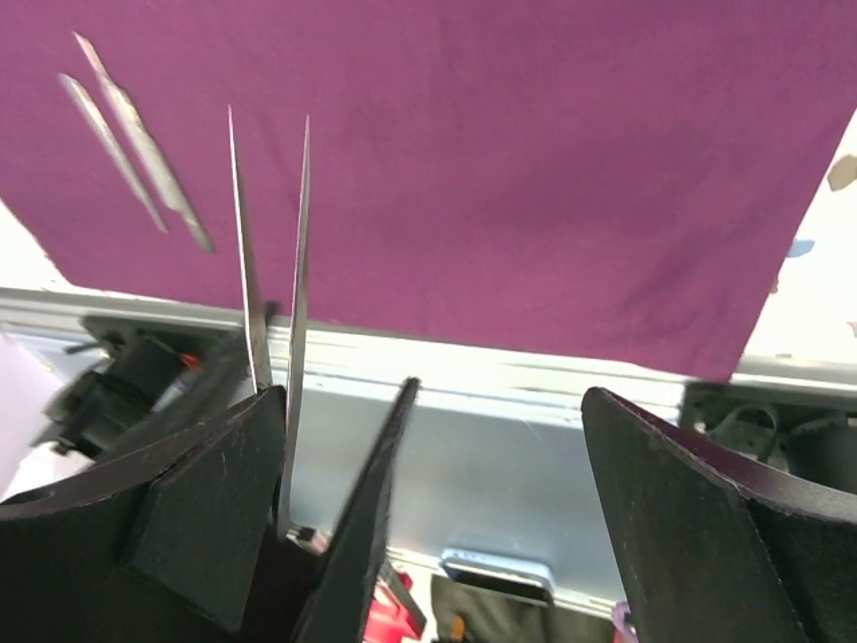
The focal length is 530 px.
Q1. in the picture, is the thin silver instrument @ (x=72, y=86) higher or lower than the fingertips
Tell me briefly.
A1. The thin silver instrument @ (x=72, y=86) is higher in the picture.

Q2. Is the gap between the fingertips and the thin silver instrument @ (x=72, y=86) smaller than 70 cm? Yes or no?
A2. yes

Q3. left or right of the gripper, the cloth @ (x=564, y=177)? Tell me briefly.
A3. In this image, the cloth @ (x=564, y=177) sits on the gripper's right.

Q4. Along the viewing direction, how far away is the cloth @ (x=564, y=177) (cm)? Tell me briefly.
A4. The depth of the cloth @ (x=564, y=177) is 29 cm.

